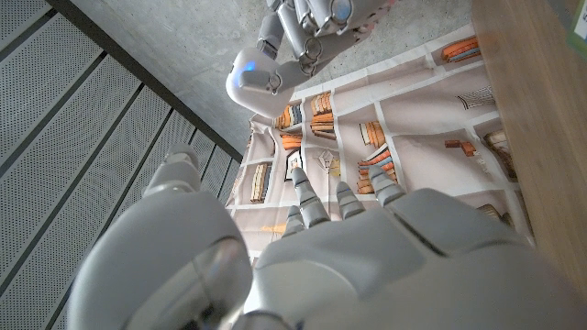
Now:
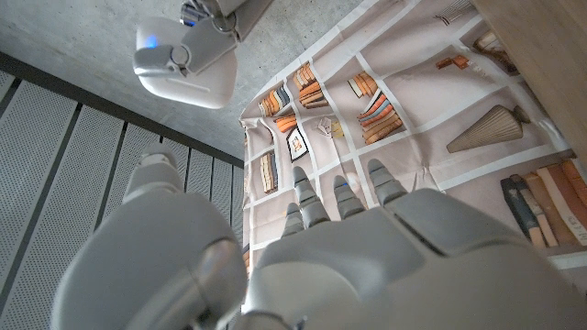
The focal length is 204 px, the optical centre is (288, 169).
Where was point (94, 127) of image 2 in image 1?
[111, 77]
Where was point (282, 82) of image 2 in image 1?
[299, 101]
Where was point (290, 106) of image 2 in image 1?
[300, 127]
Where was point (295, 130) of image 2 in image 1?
[297, 152]
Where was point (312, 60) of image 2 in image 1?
[334, 91]
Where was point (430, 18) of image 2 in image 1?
[452, 96]
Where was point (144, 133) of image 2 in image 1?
[157, 99]
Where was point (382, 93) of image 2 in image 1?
[387, 148]
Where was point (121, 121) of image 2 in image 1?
[138, 81]
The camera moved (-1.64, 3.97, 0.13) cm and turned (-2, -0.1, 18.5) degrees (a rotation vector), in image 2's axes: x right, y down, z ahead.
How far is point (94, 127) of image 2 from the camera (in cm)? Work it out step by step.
Same point in image 1: (111, 77)
Lens distortion: small, but non-square pixels can throw off triangulation
Estimated depth ≈ 103.9 cm
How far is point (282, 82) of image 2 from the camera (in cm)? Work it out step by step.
Same point in image 1: (299, 101)
Lens distortion: small, but non-square pixels can throw off triangulation
Estimated depth ≈ 94.1 cm
